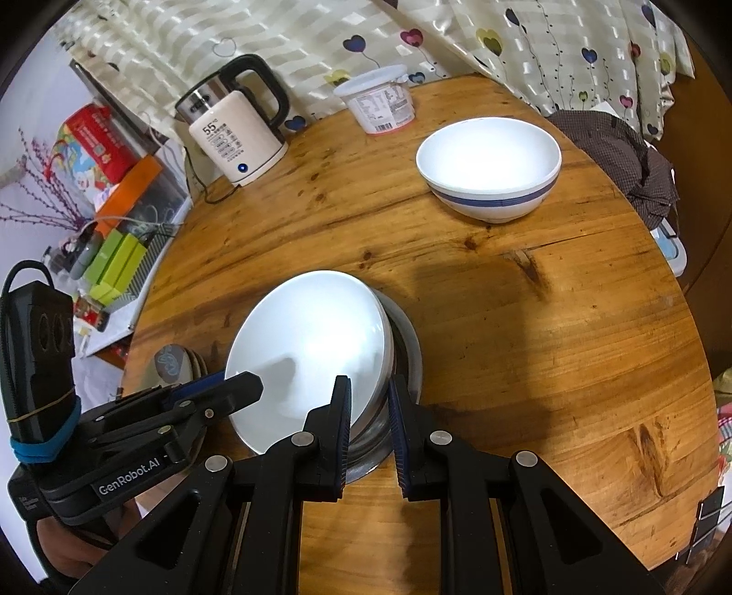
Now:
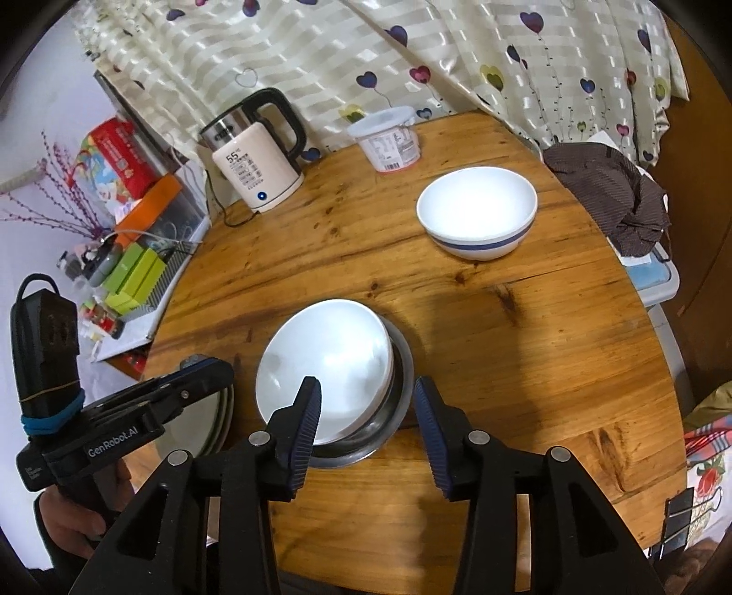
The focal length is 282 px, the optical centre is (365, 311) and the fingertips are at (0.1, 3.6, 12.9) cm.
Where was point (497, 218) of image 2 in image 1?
[513, 172]
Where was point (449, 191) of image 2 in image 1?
[455, 140]
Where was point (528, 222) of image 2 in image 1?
[552, 176]
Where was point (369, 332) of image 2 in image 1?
[360, 309]
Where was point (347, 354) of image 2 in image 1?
[334, 337]
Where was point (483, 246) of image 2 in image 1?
[500, 201]
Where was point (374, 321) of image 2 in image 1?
[367, 296]
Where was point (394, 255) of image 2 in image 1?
[389, 220]
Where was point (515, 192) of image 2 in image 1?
[532, 144]
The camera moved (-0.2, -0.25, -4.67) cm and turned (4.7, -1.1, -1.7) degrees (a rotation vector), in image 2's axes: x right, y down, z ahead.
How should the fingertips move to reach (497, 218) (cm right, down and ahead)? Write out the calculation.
Same point in image 1: (513, 172)
Lens distortion: too large to triangulate
Depth by eye: about 24.5 cm
Right of the camera: about 13.0 cm
Down from the camera: about -9.1 cm
From the fingertips = (right, down, depth) - fingertips = (13.0, -9.1, 24.5) - (0.1, 3.6, 12.9) = (12.9, -12.7, 11.6) cm
Between the fingers? no
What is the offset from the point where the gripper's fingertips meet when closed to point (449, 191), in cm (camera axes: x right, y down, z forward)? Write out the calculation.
Same point in image 1: (455, 140)
Lens distortion: too large to triangulate
Depth by eye: about 25.6 cm
Right of the camera: about 8.5 cm
Down from the camera: about -12.1 cm
From the fingertips = (right, down, depth) - fingertips = (8.5, -12.1, 25.6) - (0.1, 3.6, 12.9) = (8.4, -15.7, 12.7) cm
Between the fingers? no
